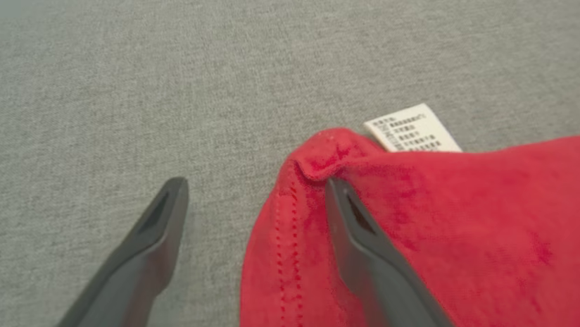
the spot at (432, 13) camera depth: 0.182 metres
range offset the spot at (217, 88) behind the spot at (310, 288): 0.051 metres
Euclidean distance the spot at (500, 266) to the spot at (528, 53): 0.109 metres
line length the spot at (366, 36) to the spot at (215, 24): 0.079 metres
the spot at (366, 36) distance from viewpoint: 0.171 metres
